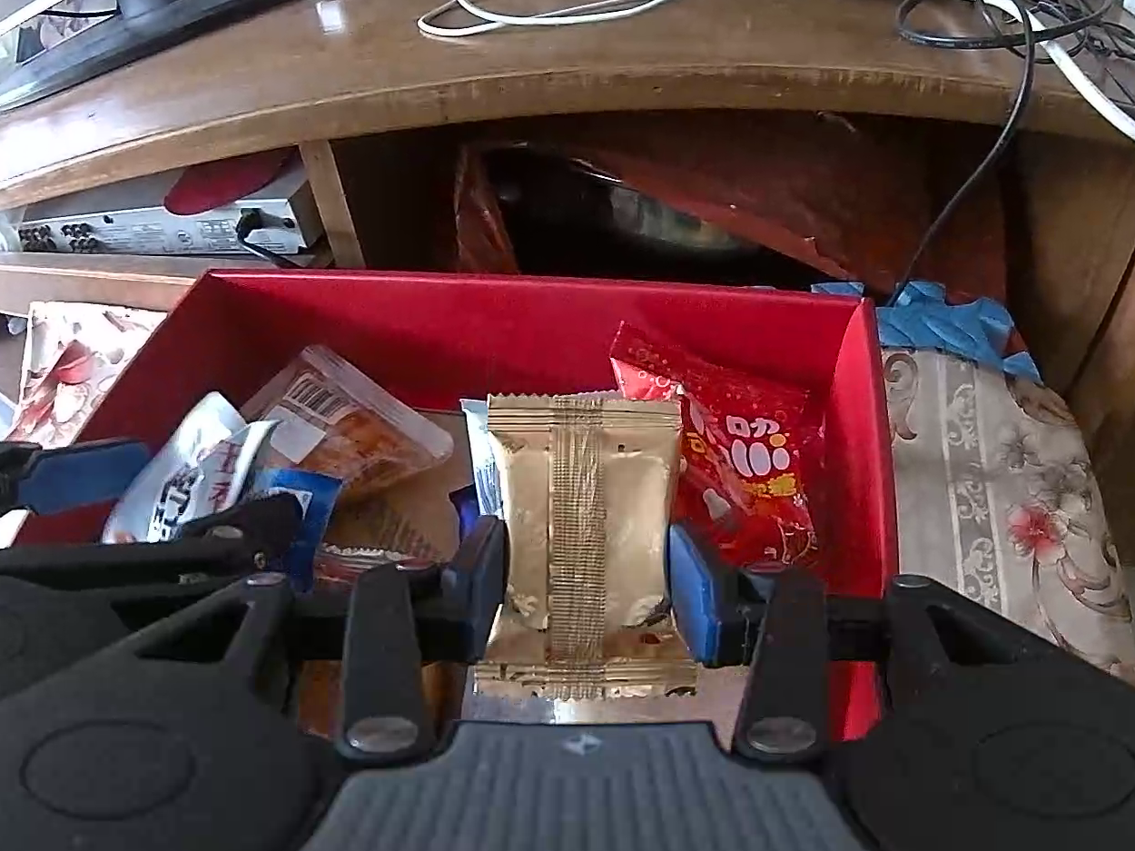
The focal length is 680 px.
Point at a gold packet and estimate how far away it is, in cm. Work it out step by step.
Pixel: (587, 465)
Edges: (586, 394), (586, 698)
Span in pixels = 698 − 394 = 304 px
Real span ≈ 6.6 cm
Depth = focal length × real span / span in pixels = 680 × 6.6 / 304 = 14.8 cm
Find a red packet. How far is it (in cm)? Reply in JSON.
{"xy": [748, 449], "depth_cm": 21.5}
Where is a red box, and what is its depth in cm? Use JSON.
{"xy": [436, 338], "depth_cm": 26.7}
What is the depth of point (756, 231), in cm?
32.5
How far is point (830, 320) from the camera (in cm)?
22.1
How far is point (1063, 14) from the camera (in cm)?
21.2
